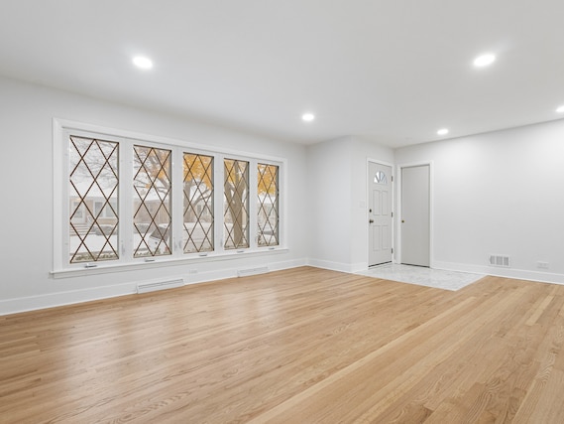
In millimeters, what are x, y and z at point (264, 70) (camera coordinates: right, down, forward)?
(-176, -1389, 2959)

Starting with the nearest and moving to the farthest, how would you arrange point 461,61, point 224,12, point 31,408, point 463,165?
point 31,408, point 224,12, point 461,61, point 463,165

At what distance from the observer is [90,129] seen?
3.62 metres

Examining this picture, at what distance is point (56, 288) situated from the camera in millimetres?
3377

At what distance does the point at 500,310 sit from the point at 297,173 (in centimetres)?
389

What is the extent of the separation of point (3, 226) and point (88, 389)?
2.37 meters

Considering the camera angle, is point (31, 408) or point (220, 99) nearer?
point (31, 408)

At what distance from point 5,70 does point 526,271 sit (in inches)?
280

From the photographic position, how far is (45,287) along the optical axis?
3318 mm

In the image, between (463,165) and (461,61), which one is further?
(463,165)

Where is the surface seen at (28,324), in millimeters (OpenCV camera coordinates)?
(-2365, 1044, 2821)

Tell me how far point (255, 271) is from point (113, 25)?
12.6 ft

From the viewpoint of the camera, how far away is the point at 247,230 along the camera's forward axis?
5.27 metres

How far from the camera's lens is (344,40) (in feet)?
7.93

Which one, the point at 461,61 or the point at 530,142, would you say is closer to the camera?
the point at 461,61

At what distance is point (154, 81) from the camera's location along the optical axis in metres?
3.20

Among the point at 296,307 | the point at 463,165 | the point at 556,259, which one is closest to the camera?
the point at 296,307

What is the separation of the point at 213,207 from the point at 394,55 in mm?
3249

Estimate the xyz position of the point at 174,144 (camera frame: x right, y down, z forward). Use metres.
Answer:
(-1.53, -0.97, 4.32)

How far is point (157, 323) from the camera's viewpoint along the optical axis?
2.84m

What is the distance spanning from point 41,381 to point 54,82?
2.97m

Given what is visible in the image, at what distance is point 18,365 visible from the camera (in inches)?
80.7

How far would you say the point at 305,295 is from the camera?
12.5ft
